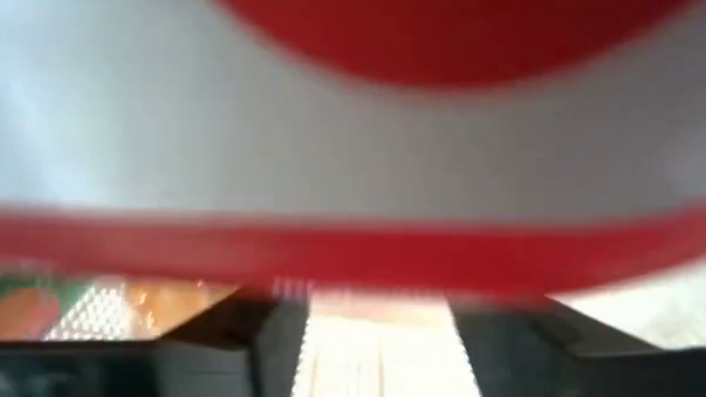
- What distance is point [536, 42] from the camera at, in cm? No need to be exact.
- about 10 cm
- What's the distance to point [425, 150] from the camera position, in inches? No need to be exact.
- about 4 in
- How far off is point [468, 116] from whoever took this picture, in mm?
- about 102 mm
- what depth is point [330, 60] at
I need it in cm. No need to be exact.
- about 10 cm
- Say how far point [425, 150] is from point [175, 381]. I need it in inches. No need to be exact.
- about 3 in
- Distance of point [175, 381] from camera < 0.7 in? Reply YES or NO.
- NO
